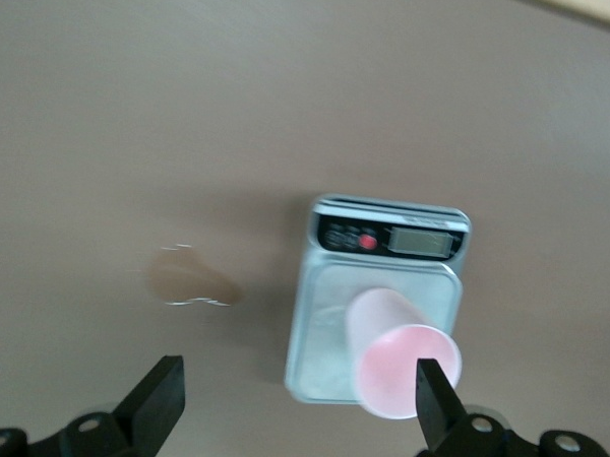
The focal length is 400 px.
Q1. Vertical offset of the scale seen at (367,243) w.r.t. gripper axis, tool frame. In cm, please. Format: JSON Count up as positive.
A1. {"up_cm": 2.3}

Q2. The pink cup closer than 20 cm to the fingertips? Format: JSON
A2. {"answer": true}

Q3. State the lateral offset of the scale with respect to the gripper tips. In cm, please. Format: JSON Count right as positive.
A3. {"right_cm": 4.6}

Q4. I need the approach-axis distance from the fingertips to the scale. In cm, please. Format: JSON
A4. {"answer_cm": 18.8}

